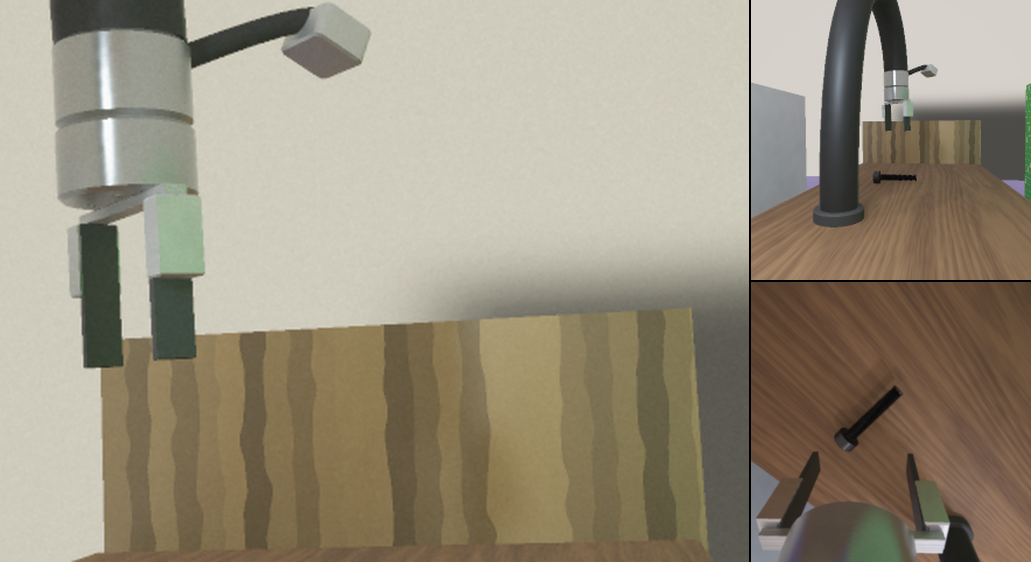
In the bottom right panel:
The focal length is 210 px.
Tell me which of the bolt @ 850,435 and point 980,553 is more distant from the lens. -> Point 980,553.
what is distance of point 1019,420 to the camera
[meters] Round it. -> About 0.36 meters.
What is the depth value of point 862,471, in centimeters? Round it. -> About 38 centimeters.
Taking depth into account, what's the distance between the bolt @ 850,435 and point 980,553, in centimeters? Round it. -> About 41 centimeters.
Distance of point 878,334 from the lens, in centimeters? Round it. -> About 30 centimeters.
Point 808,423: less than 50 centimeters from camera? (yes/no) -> Yes.
